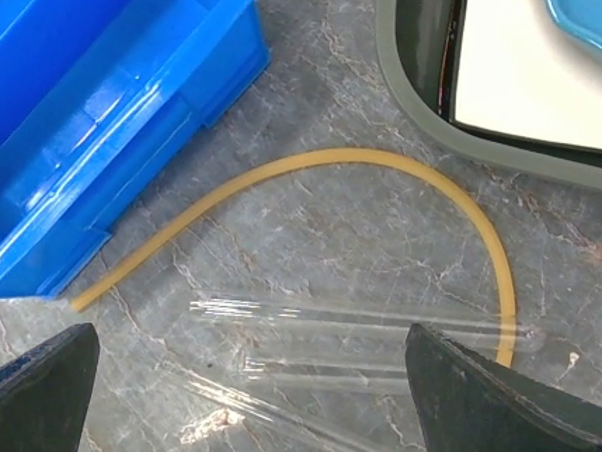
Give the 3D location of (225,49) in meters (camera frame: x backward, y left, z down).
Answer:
(-0.253, 0.035, -0.080)

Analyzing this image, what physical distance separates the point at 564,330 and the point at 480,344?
0.142ft

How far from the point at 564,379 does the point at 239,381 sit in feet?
0.56

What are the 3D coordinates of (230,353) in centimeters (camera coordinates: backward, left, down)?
(-29.6, 3.9, 7.0)

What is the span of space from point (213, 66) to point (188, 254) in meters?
0.10

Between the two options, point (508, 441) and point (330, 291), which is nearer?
point (508, 441)

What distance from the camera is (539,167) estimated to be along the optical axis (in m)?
0.24

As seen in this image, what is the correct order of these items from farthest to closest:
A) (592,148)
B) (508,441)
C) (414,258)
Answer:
(414,258) → (592,148) → (508,441)

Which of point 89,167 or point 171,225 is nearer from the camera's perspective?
point 89,167

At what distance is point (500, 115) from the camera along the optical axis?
265 millimetres

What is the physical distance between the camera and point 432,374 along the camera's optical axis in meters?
0.13

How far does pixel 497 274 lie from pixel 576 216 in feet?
0.17

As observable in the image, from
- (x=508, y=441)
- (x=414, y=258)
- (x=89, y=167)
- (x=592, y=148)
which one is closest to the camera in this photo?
(x=508, y=441)

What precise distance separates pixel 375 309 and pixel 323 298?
28 millimetres

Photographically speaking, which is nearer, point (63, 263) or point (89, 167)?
point (89, 167)

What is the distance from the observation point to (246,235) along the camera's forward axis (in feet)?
0.99

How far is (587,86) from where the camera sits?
269 millimetres

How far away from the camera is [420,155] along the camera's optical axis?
0.30m

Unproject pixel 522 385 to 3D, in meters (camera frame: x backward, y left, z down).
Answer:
(-0.101, -0.040, 0.029)

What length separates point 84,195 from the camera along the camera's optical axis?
9.00 inches

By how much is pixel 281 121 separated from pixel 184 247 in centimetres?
8.8

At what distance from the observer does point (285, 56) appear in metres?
0.31

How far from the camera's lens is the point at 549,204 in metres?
0.30
